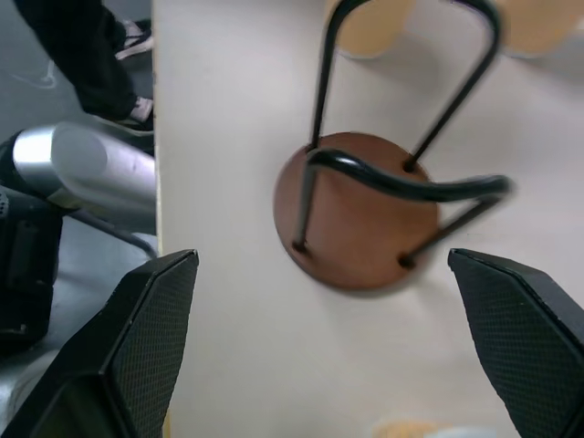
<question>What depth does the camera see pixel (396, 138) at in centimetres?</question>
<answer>~25.6cm.</answer>
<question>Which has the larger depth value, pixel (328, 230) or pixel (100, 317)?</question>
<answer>Pixel (328, 230).</answer>
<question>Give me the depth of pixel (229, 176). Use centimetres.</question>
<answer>~24.4cm.</answer>
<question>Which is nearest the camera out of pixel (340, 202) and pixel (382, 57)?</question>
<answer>Pixel (340, 202).</answer>
